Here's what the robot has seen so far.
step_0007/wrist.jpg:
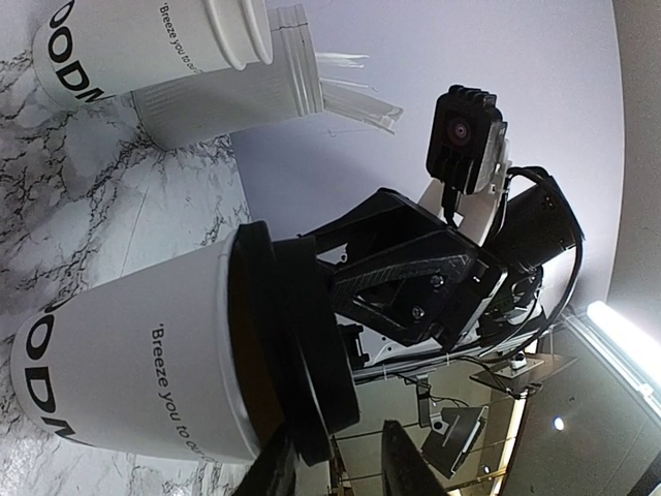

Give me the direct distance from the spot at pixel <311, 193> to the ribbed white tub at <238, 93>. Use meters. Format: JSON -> {"result_m": 0.420}
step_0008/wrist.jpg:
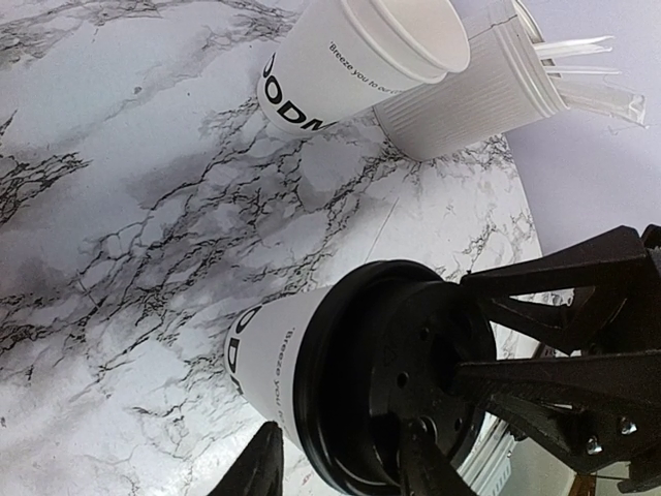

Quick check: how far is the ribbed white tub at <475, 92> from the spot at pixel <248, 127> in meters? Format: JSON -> {"result_m": 0.170}
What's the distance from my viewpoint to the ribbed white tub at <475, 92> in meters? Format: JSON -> {"result_m": 0.232}
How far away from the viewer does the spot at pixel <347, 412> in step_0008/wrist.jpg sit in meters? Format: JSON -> {"result_m": 0.090}
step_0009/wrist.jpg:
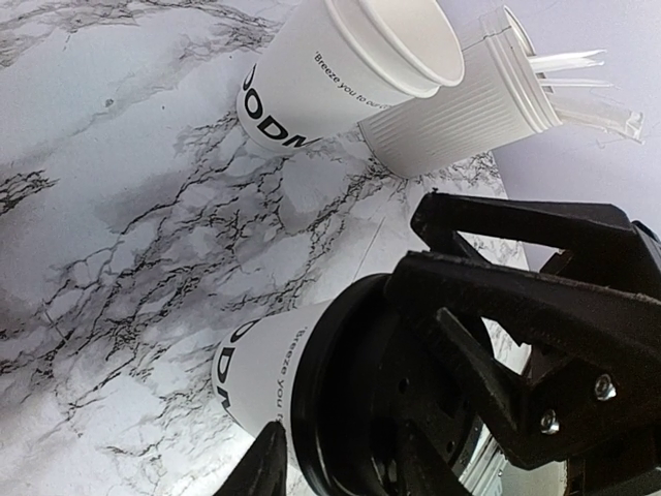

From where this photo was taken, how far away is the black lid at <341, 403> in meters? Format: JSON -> {"result_m": 0.084}
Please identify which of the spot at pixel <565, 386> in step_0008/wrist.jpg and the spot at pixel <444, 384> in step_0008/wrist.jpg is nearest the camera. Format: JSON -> {"result": "spot at pixel <565, 386> in step_0008/wrist.jpg"}
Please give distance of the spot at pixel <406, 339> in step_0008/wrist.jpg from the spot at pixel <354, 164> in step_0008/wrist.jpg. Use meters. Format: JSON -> {"result_m": 0.199}
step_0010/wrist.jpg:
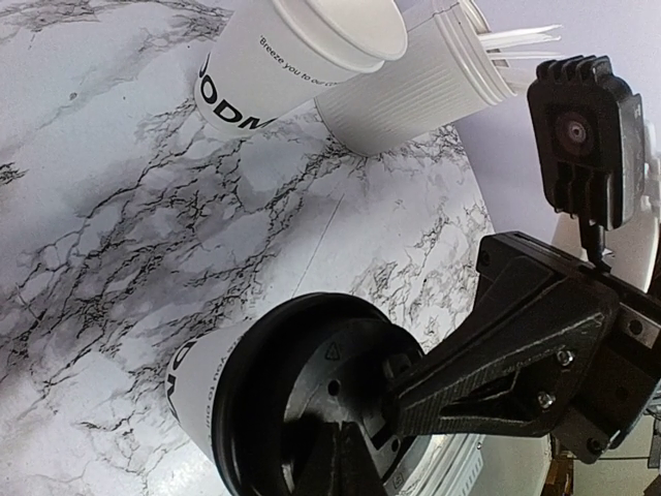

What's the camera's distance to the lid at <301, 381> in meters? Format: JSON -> {"result_m": 0.088}
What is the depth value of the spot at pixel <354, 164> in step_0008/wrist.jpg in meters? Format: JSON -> {"result_m": 0.275}
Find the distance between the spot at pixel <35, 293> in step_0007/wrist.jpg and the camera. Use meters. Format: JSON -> {"result_m": 0.120}
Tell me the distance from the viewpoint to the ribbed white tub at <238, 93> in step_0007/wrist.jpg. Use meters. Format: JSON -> {"result_m": 0.251}
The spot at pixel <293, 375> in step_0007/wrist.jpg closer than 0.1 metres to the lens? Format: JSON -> {"result": true}
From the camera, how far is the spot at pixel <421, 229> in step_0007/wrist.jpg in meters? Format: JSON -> {"result_m": 0.194}
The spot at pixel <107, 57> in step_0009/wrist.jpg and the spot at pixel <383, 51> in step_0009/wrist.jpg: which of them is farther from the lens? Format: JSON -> {"result": "spot at pixel <107, 57> in step_0009/wrist.jpg"}
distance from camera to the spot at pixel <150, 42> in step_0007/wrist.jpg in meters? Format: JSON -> {"result_m": 0.126}
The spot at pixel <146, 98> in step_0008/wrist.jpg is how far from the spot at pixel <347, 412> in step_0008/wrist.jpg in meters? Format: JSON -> {"result_m": 0.202}
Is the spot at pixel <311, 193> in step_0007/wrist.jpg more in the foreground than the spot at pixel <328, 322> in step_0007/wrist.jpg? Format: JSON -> {"result": false}
